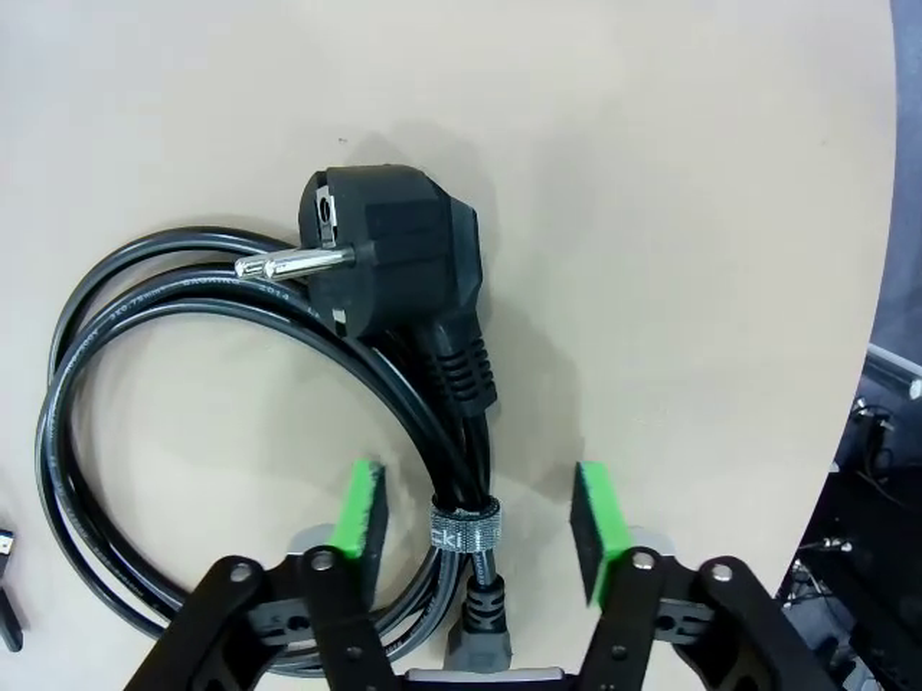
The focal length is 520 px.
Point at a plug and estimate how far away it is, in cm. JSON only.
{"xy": [389, 255], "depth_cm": 10.1}
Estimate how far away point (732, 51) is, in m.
0.121
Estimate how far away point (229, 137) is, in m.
0.122
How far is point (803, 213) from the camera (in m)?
0.136
